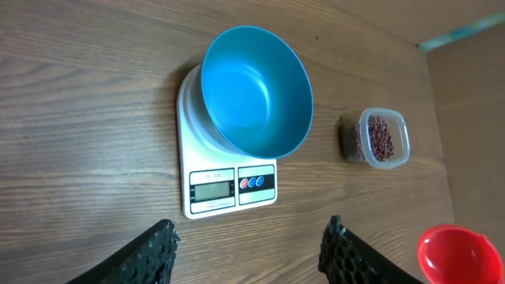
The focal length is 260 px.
Seen from the wrist camera, the blue bowl located at (x=256, y=90) is offset from the fingertips by 0.5 cm right.
Compared with the fingertips, the scale located at (x=229, y=177) sits off to the side by 3.4 cm left.
In the end effector's own frame, reaching the scoop located at (x=458, y=256) takes a move of 20.0 cm right, 13.6 cm down and 10.2 cm forward.
In the pointing direction, the distance still to close between the jaws and the scale located at (x=229, y=177) is 23.2 cm.
